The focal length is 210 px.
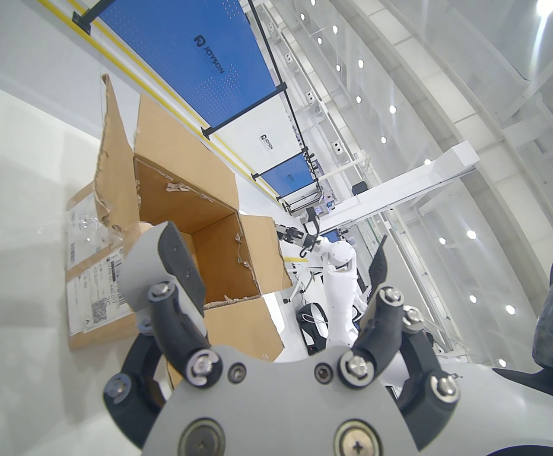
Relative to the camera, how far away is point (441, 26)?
16.438ft

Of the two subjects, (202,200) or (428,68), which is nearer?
(202,200)

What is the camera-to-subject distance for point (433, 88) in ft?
18.691

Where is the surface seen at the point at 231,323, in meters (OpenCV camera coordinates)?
(-0.082, 0.156, 0.334)

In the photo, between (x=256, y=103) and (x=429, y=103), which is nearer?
(x=256, y=103)

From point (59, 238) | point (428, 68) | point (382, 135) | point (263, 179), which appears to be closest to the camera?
point (59, 238)

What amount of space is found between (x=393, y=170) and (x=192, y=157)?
8572 millimetres

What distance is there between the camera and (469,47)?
4.684 m

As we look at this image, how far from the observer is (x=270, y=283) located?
1.852ft

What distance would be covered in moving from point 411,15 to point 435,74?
2.003m

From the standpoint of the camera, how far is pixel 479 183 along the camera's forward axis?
5741 mm

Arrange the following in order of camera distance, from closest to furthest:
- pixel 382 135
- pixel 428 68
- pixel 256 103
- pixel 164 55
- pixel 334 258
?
1. pixel 334 258
2. pixel 164 55
3. pixel 256 103
4. pixel 428 68
5. pixel 382 135

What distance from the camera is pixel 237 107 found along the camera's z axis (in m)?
2.387

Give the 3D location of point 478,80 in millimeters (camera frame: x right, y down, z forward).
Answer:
(5270, -3983, 4940)

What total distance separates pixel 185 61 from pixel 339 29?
7.793 m

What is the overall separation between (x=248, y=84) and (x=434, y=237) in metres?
7.507

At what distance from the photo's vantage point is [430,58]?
5807mm

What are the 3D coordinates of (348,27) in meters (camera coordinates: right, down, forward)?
(2.205, -6.788, 6.534)

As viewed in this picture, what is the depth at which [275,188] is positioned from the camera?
4.449 metres

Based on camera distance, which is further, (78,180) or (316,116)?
(316,116)

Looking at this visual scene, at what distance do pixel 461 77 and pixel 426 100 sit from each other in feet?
3.447

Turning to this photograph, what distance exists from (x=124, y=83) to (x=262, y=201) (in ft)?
8.680

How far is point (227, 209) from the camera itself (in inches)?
21.39
